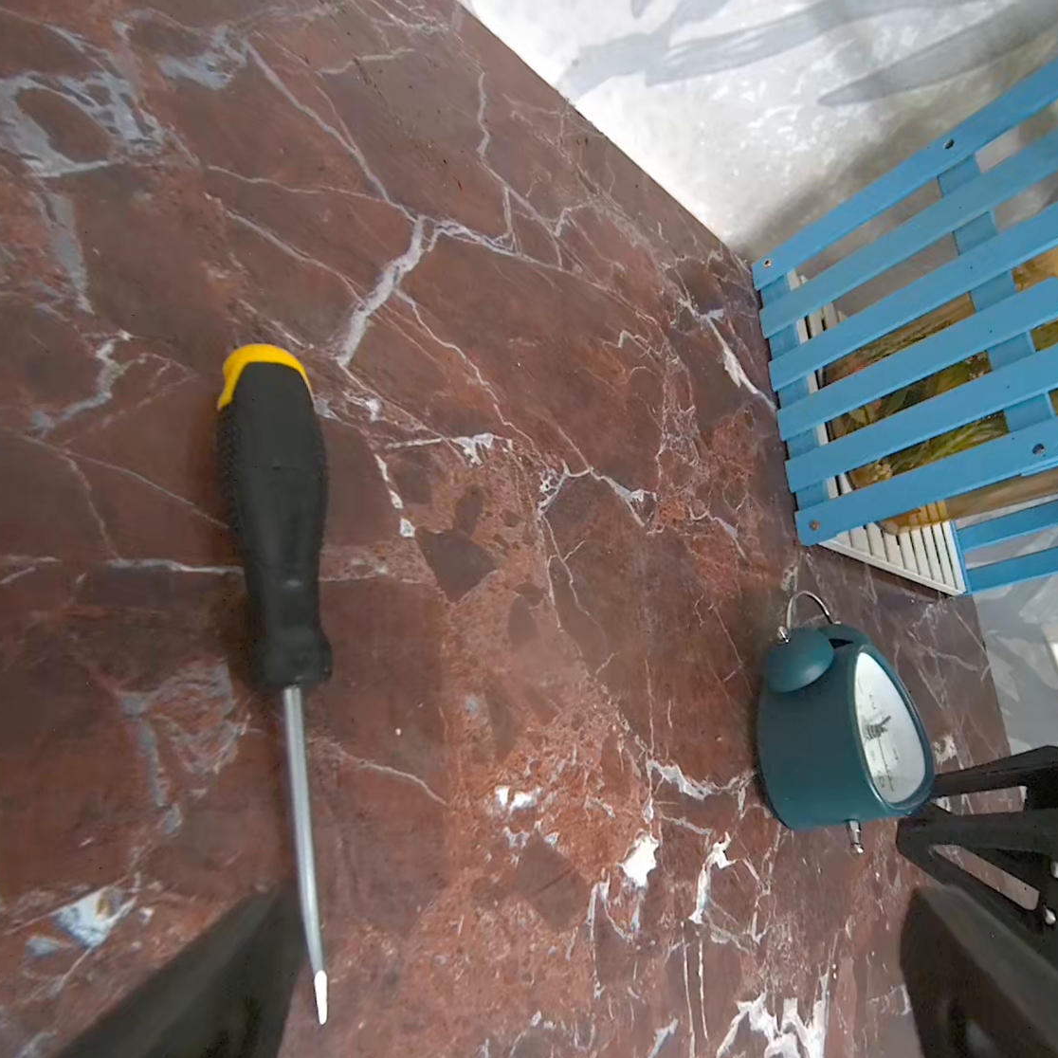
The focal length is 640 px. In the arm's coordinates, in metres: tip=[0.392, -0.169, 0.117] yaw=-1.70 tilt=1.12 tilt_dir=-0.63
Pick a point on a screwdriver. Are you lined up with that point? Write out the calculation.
Screwdriver: at (269, 434)
Spot straight below the gripper: (308, 908)
Error right in the image ≈ -0.041 m
Error up in the image ≈ 0.104 m
Image right, in the arm's axes = (cos(yaw), sin(yaw)) = (cos(-1.70), sin(-1.70)) = (-0.129, -0.992)
Image up, in the arm's axes = (-sin(yaw), cos(yaw)) = (0.992, -0.129)
Move = error right × image right + error up × image up = -0.041 × (-0.129, -0.992) + 0.104 × (0.992, -0.129) = (0.108, 0.027) m
New position = tip + move = (0.392, -0.169) + (0.108, 0.027) = (0.500, -0.142) m
Distance to move = √(0.108² + 0.027²) = 0.111 m
Lined up (within 0.02 m)? 0.111 ≥ 0.02, so no
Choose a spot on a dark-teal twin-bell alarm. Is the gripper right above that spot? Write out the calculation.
Dark-teal twin-bell alarm: at (844, 742)
Spot straight below the gripper: (308, 908)
Error right in the image ≈ 0.212 m
Error up in the image ≈ 0.060 m
Image right, in the arm's axes = (cos(yaw), sin(yaw)) = (cos(-1.70), sin(-1.70)) = (-0.129, -0.992)
Image up, in the arm's axes = (-sin(yaw), cos(yaw)) = (0.992, -0.129)
Move = error right × image right + error up × image up = 0.212 × (-0.129, -0.992) + 0.060 × (0.992, -0.129) = (0.032, -0.218) m
New position = tip + move = (0.392, -0.169) + (0.032, -0.218) = (0.424, -0.387) m
Distance to move = √(0.032² + (-0.218)²) = 0.220 m
Lined up (within 0.02 m)? 0.220 ≥ 0.02, so no
